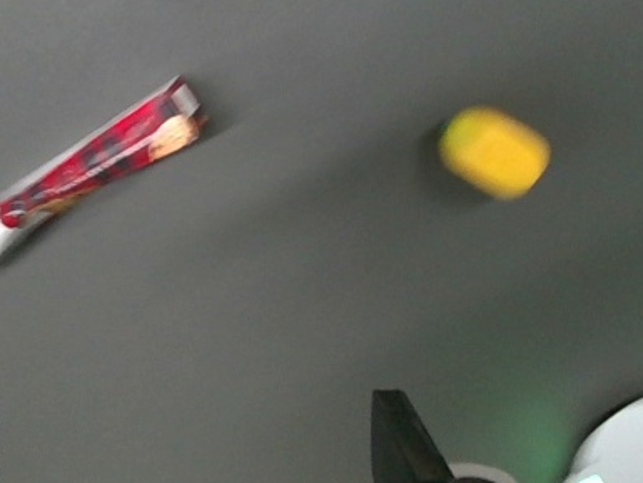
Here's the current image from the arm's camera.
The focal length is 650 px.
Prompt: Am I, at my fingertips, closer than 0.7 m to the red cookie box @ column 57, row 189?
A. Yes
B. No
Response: A

